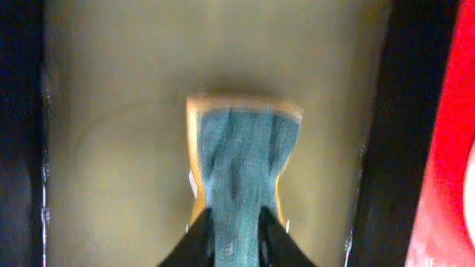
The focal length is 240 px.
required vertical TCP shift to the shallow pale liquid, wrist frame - 5.6 cm up
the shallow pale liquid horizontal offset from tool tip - 4.9 cm to the left
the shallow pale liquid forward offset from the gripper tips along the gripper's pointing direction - 5.8 cm
